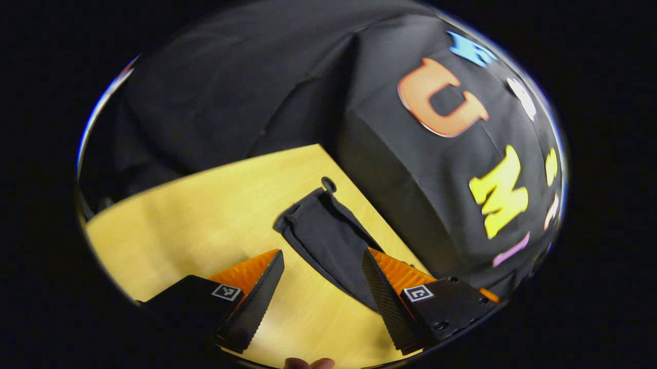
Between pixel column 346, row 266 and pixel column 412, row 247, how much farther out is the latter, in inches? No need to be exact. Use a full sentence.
Pixel column 412, row 247 is farther from the camera than pixel column 346, row 266 by 12 inches.
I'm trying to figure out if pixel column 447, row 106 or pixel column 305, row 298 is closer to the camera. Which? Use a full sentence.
Of pixel column 447, row 106 and pixel column 305, row 298, the camera is closer to pixel column 305, row 298.
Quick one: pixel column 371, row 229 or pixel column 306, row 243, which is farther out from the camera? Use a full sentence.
Of pixel column 306, row 243 and pixel column 371, row 229, the one farther from the camera is pixel column 371, row 229.
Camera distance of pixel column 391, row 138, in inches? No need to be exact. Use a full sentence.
The depth at pixel column 391, row 138 is 20 inches.
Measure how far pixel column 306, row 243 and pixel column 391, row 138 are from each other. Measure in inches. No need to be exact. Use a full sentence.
From pixel column 306, row 243 to pixel column 391, row 138 it is 18 inches.
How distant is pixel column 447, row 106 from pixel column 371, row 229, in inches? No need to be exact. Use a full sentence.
Between pixel column 371, row 229 and pixel column 447, row 106, the distance is 22 inches.
